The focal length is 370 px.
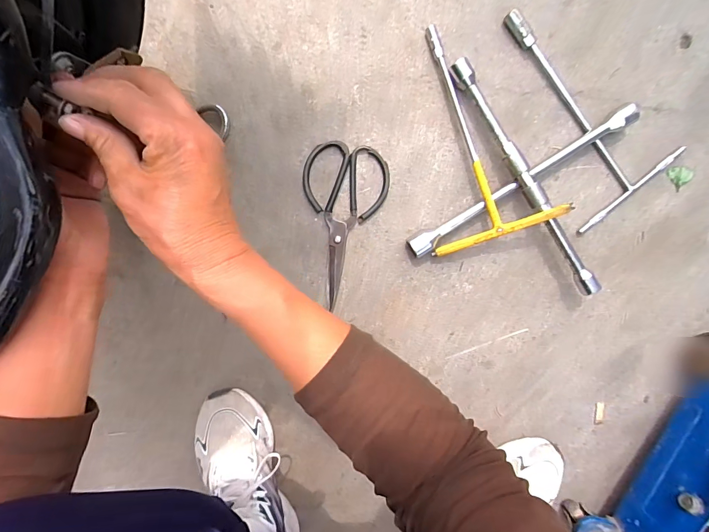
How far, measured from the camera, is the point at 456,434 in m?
0.25

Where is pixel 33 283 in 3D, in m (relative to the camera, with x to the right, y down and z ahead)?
(-0.181, 0.010, 0.210)

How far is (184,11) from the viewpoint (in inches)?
18.50

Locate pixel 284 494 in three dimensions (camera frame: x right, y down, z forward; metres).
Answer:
(-0.103, 0.337, 0.551)

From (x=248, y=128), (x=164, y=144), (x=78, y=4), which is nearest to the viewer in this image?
(x=164, y=144)

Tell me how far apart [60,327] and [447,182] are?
44.4 cm

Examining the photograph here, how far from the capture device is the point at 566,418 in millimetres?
564

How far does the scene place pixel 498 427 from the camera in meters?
0.56

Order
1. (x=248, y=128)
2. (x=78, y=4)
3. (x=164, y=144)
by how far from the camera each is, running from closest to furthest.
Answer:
1. (x=164, y=144)
2. (x=78, y=4)
3. (x=248, y=128)

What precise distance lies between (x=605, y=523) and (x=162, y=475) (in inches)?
25.02

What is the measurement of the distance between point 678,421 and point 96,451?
83.3 centimetres

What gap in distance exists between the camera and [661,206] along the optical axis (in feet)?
1.69

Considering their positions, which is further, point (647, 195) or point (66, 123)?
point (647, 195)

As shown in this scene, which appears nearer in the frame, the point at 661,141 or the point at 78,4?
the point at 78,4

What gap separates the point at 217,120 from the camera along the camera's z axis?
482 millimetres

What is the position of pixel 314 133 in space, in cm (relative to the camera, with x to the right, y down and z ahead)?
(-5.3, -17.7, 49.9)

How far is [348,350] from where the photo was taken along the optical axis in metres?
0.26

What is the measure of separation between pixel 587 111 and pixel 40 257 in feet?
1.96

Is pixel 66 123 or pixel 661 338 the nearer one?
pixel 66 123

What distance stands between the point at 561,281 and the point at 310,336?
16.98 inches

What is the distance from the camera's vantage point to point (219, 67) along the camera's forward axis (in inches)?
18.93

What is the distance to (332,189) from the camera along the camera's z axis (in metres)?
0.51

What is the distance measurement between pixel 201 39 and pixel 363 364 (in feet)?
1.52
